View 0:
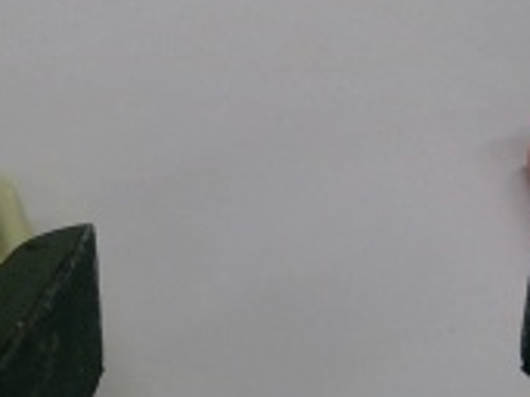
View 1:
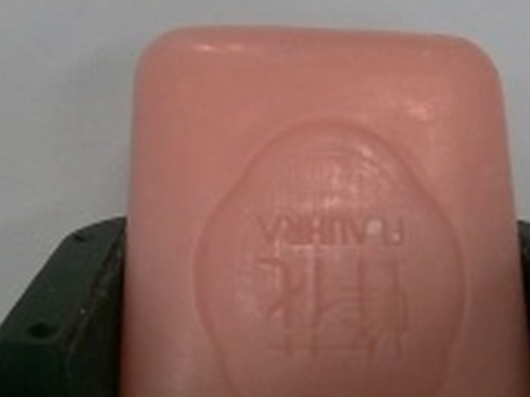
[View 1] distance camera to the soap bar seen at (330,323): 7.6 centimetres
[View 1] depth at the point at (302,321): 7.6 centimetres
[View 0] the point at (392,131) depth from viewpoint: 28.6 centimetres
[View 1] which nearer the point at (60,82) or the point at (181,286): The point at (181,286)
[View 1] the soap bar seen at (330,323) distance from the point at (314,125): 2.4 centimetres
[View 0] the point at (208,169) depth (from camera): 26.7 centimetres
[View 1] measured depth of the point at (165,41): 8.7 centimetres
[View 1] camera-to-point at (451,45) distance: 8.9 centimetres
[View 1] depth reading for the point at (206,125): 8.2 centimetres
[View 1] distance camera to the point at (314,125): 8.2 centimetres
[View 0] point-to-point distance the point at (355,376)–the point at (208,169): 10.0 centimetres
